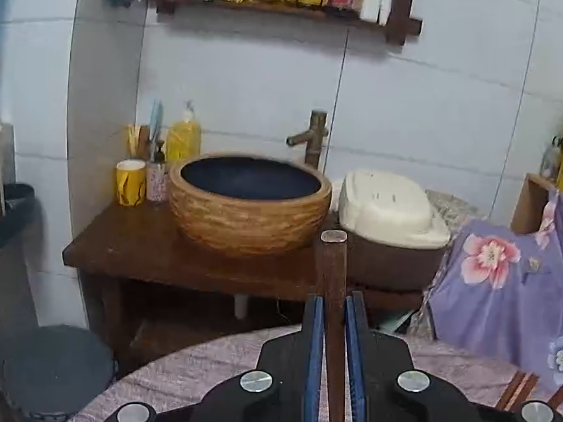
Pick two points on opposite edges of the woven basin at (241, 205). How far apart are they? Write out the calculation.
Real size ≈ 34.5 cm
Edge pixels: (169, 200), (328, 209)
Size in the image = sqrt((328 - 169)^2 + (209 - 200)^2) = 159 px
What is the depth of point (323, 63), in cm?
108.0
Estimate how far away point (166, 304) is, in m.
1.001
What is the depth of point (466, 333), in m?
0.793
